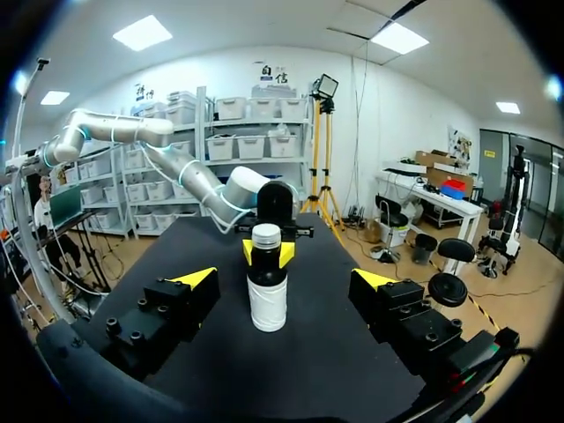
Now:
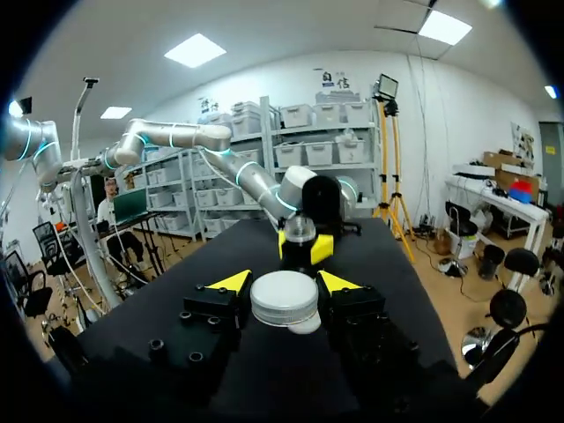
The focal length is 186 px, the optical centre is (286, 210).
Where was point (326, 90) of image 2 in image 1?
[263, 83]
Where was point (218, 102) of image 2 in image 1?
[154, 90]
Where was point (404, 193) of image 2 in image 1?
[333, 186]
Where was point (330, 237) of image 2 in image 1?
[292, 243]
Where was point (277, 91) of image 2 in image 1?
[214, 81]
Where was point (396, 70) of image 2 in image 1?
[337, 69]
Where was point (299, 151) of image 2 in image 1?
[231, 144]
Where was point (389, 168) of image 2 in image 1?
[320, 163]
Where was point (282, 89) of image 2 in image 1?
[219, 79]
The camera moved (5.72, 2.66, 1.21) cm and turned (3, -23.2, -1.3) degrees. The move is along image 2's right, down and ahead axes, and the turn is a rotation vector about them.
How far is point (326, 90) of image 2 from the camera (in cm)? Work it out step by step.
In image 1: (263, 83)
Lens distortion: too large to triangulate
Depth by eye ~ 191.7 cm
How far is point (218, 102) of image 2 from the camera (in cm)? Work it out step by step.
In image 1: (154, 90)
Lens distortion: too large to triangulate
Depth by eye ~ 234.6 cm
